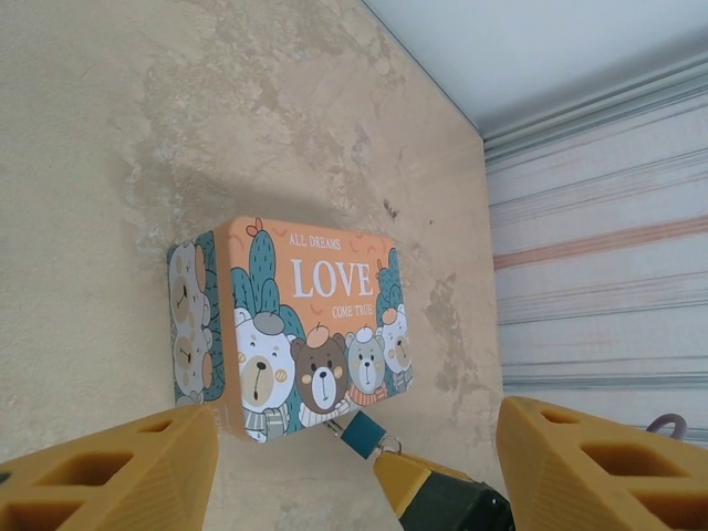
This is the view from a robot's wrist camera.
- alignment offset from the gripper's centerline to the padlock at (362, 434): right: 0.2 inches and down: 7.4 inches
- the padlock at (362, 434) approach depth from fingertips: 6.7 inches
